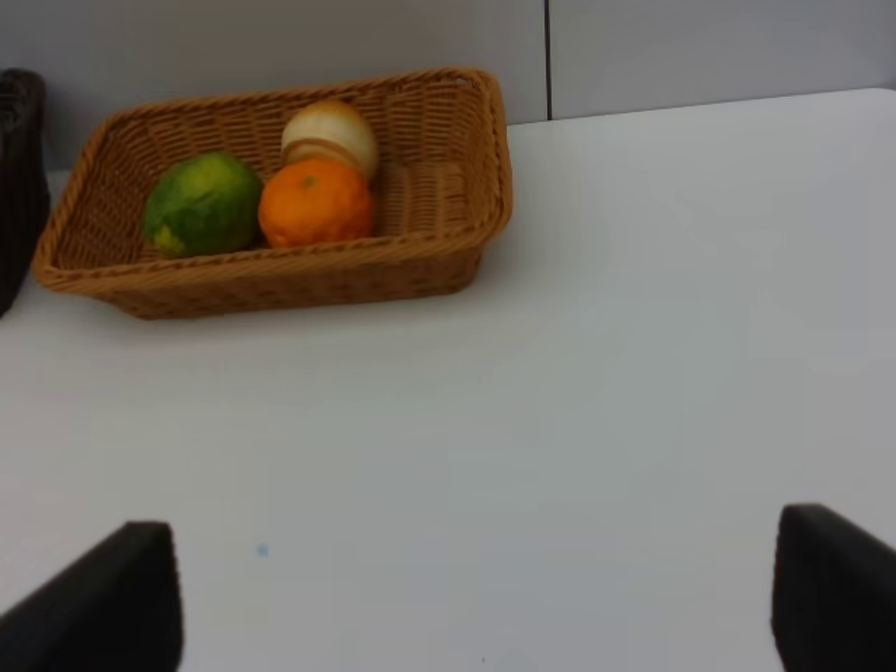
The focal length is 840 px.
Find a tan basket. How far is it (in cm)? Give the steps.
Pixel: (282, 273)
Opposite edges: (48, 225), (511, 173)
Size in the image = sqrt((511 - 48)^2 + (225 - 173)^2) = 466 px
True size ≈ 29.7 cm
Depth = focal length * true size / size in the image = 840 * 29.7 / 466 = 53.5 cm
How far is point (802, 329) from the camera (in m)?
0.50
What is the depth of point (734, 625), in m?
0.38
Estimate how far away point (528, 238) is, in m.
0.58
